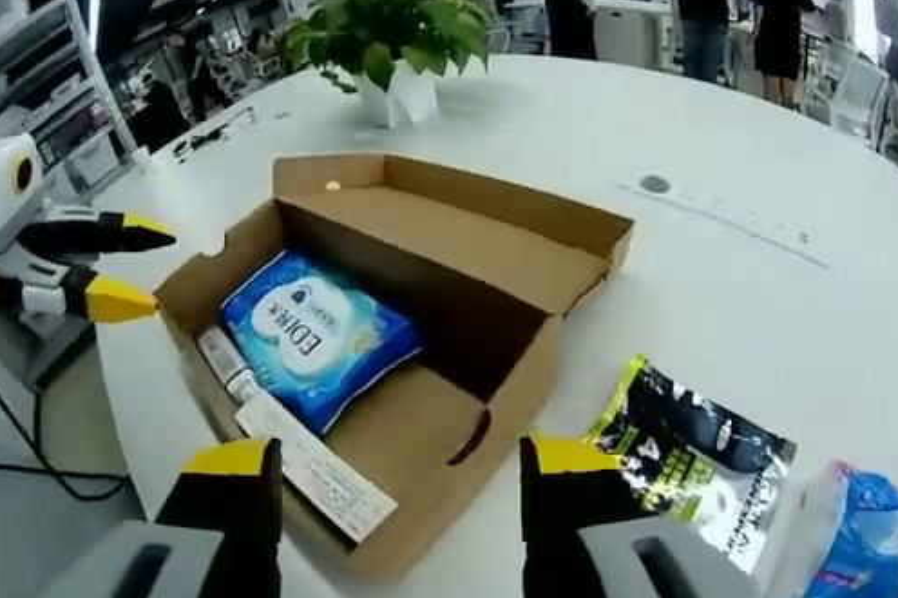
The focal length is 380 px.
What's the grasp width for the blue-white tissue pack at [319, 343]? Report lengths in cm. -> 10.8 cm.
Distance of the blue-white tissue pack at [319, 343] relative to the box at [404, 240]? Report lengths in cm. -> 10.0 cm.
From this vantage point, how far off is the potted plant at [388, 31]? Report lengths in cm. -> 51.2 cm.
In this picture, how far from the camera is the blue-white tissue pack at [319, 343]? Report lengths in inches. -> 11.1 in.
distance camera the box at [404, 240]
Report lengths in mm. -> 268 mm.
